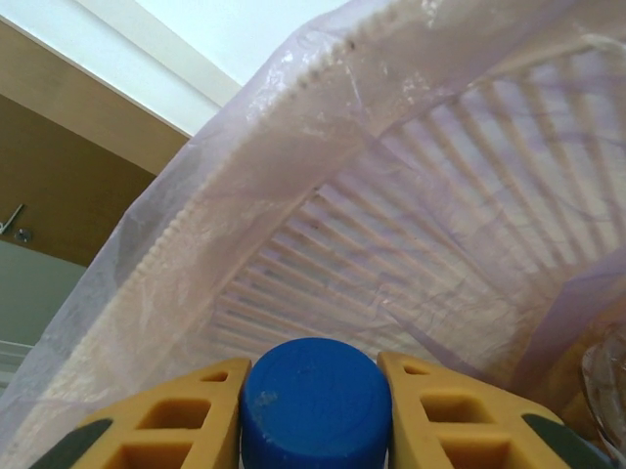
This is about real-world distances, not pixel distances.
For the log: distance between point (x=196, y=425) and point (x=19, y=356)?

35.5 cm

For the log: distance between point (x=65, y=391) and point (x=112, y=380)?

1.0 cm

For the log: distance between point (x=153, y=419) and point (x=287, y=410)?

2.3 cm

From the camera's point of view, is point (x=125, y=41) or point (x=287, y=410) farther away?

point (x=125, y=41)

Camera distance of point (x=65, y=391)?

8.9 cm

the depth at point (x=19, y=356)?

32.2 cm

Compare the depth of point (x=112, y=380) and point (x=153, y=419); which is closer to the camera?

point (x=153, y=419)

